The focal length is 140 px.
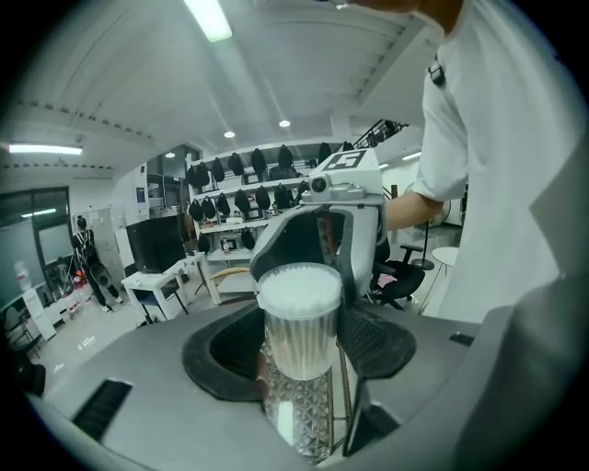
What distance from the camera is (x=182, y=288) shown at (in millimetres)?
1541

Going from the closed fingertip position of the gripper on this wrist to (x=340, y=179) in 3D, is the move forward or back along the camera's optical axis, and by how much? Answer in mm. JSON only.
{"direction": "forward", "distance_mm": 45}

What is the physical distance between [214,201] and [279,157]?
0.925 m

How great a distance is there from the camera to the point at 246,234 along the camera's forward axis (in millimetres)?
1486

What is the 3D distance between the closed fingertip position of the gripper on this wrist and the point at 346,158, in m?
0.177

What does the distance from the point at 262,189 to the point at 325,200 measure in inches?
53.70

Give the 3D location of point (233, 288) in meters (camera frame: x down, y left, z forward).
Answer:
(0.749, 0.885, 1.720)

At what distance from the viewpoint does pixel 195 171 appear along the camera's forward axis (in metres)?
1.331

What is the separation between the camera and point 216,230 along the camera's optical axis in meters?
1.512

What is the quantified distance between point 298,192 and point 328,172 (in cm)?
128.2

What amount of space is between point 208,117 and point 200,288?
2.838 meters

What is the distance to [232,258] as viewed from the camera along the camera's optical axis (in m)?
1.594

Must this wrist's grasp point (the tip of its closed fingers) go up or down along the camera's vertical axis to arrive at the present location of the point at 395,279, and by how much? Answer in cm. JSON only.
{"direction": "down", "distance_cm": 35.5}

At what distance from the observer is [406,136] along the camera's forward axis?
123.99 inches

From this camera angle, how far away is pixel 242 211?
4.833ft

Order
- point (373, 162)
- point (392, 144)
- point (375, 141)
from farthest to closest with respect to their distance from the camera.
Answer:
point (375, 141) → point (392, 144) → point (373, 162)

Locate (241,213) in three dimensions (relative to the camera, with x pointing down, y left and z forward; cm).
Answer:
(-24.2, 69.8, 163.0)

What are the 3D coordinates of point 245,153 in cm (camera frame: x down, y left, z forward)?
(-89.1, 58.7, 136.0)

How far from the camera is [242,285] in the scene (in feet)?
5.855

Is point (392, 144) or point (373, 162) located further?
point (392, 144)

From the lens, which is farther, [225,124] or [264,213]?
[225,124]

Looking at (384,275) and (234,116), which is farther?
(234,116)

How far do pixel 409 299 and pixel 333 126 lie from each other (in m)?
2.674

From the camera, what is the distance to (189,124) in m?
1.604

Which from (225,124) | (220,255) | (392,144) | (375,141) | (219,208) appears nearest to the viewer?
(219,208)

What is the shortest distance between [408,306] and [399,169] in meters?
5.568

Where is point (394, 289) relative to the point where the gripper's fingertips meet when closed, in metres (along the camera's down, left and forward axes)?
(0.397, -0.763, 0.836)
